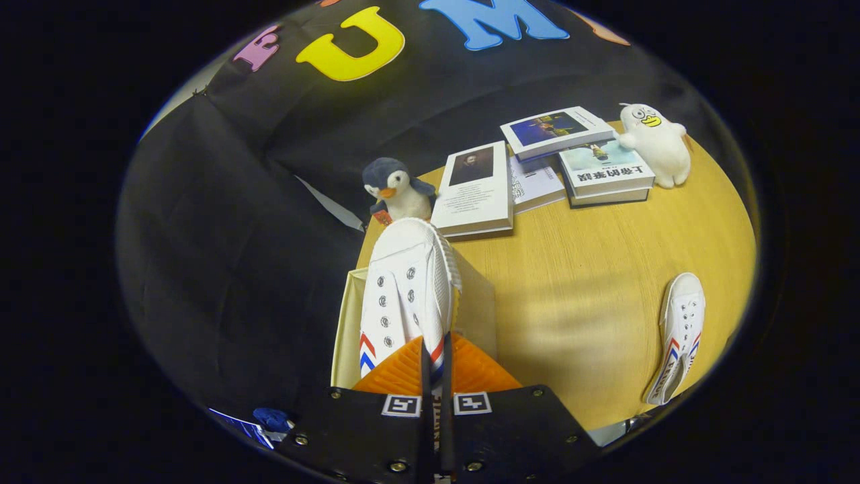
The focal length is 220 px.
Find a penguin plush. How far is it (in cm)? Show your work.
Location: (407, 195)
Endpoints: (365, 188), (435, 188)
Apparent size = 435 − 365 = 70 px
Actual size ≈ 15.5 cm
Distance = focal length × actual size / apparent size = 220 × 15.5 / 70 = 48.7 cm
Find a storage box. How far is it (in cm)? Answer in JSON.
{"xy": [476, 314], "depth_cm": 26.5}
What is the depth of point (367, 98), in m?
0.512
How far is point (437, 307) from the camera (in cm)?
12.8
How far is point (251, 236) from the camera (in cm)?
62.5
